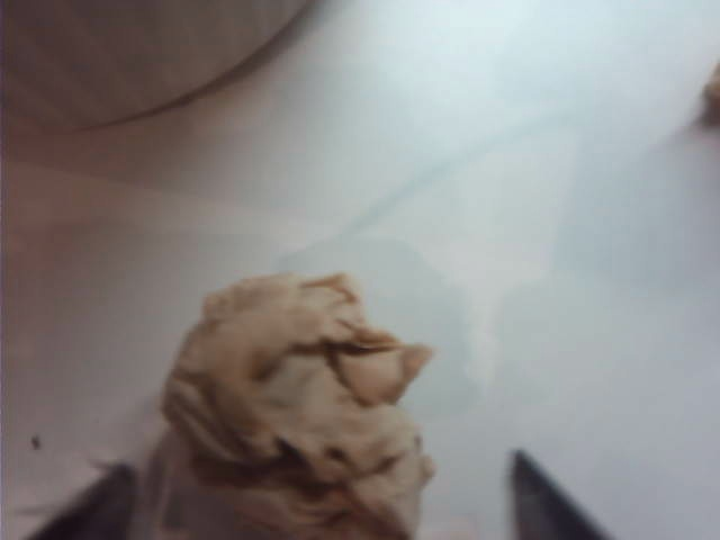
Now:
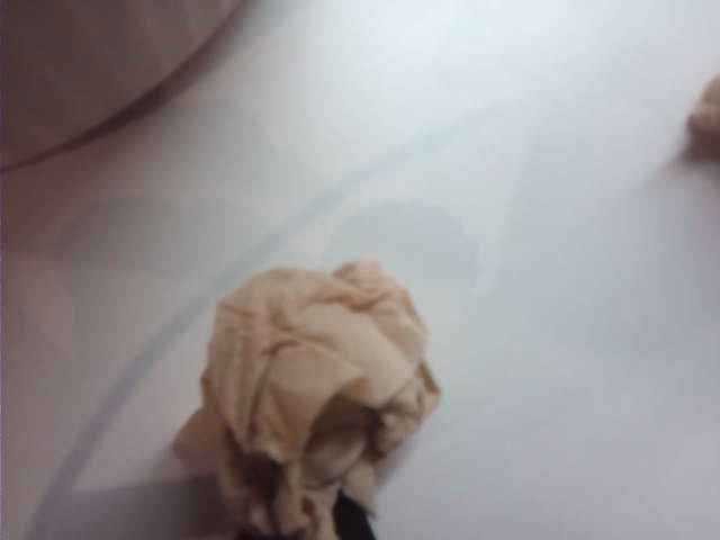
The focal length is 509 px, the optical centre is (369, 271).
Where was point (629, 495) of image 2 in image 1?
[649, 412]
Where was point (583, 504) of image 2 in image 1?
[608, 417]
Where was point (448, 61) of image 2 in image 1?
[497, 45]
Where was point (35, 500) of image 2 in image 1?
[156, 386]
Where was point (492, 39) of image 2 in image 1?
[534, 28]
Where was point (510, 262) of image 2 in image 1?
[547, 213]
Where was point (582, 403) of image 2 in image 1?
[608, 332]
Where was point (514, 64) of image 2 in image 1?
[553, 49]
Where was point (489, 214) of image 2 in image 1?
[530, 172]
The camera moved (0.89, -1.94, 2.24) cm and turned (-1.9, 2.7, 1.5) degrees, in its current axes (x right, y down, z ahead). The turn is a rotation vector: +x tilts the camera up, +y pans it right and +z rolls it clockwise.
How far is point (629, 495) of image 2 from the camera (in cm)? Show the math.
Same point in image 1: (649, 412)
Lens distortion: small
Without the rotation = (649, 412) rotated by (1.9, -2.7, -1.5) degrees = (620, 384)
Parallax in y = 384 - 495 = -111 px
Pixels from centre = 384 - 271 = 113 px
Depth = (focal length * move down - pixels from centre * move ahead) / parallax = (509 * (-1.94) - 113 * 2.24) / (-111) = (-987.46 - 253.12) / (-111) = -1240.58 / (-111) = 11.2 cm
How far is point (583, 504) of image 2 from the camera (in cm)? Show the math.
Same point in image 1: (608, 417)
Lens distortion: small
Without the rotation = (608, 417) rotated by (1.9, -2.7, -1.5) degrees = (581, 390)
Parallax in y = 390 - 504 = -114 px
Pixels from centre = 390 - 271 = 119 px
Depth = (focal length * move down - pixels from centre * move ahead) / parallax = (509 * (-1.94) - 119 * 2.24) / (-114) = (-987.46 - 266.56) / (-114) = -1254.02 / (-114) = 11.0 cm
